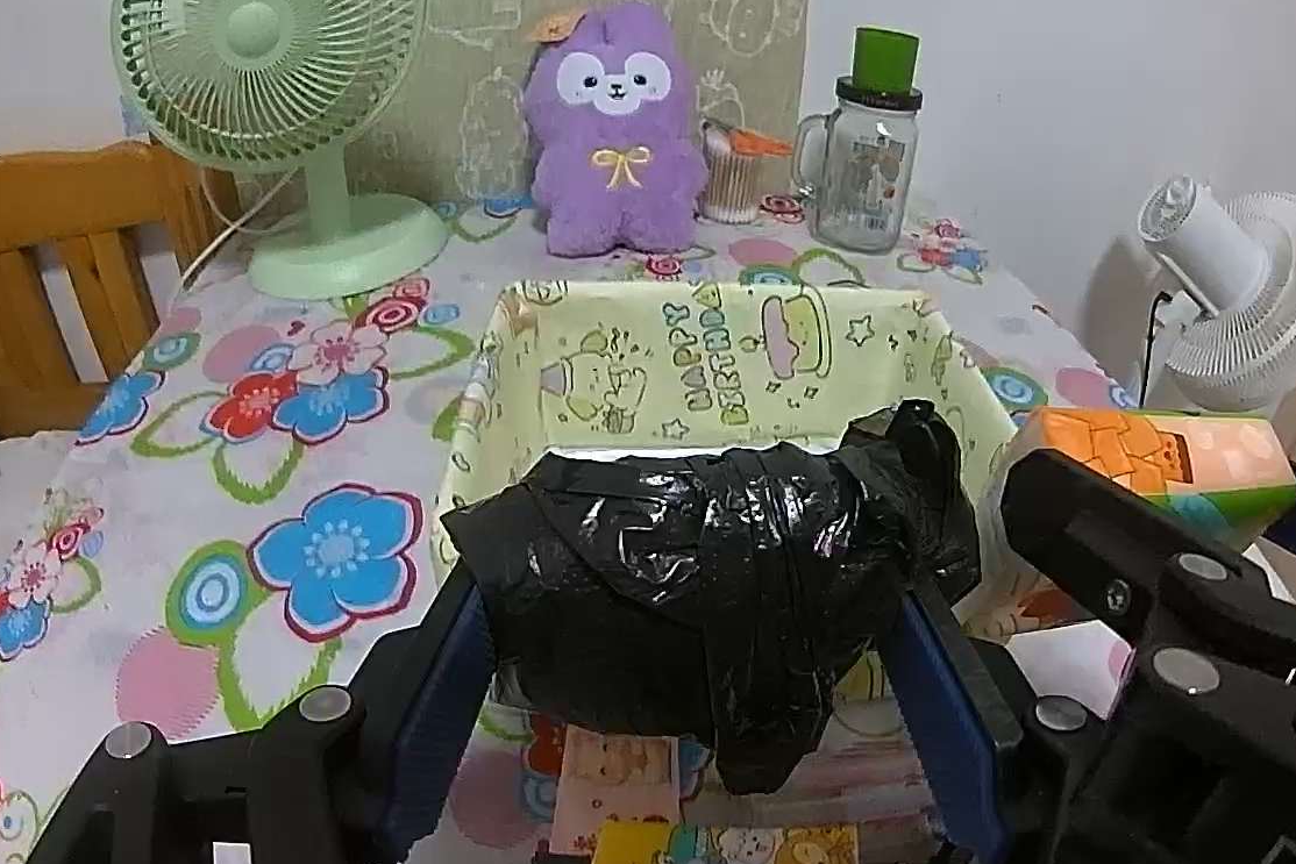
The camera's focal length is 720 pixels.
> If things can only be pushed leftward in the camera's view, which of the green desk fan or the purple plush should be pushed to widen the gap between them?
the green desk fan
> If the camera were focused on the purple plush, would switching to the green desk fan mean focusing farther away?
no
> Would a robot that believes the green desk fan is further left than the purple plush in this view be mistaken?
no
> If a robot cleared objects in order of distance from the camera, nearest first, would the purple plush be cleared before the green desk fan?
no
